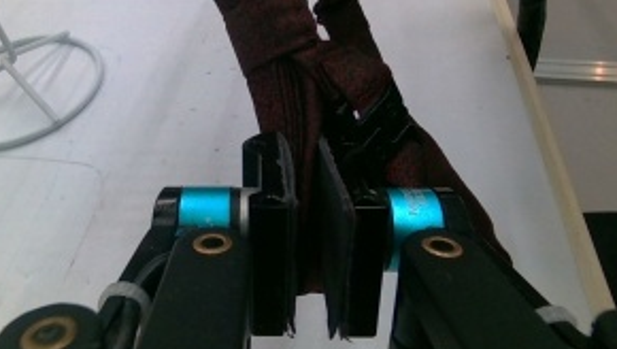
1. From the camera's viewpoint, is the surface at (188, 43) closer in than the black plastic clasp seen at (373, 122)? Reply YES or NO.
NO
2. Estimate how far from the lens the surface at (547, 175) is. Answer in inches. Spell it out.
eleven inches
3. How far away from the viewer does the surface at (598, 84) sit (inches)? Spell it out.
forty-six inches
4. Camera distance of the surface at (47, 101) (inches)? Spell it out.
thirteen inches
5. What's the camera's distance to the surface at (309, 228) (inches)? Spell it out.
four inches
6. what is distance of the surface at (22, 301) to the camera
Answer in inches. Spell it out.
nine inches
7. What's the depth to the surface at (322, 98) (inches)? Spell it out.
four inches
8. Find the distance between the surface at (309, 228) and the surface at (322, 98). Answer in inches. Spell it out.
one inch
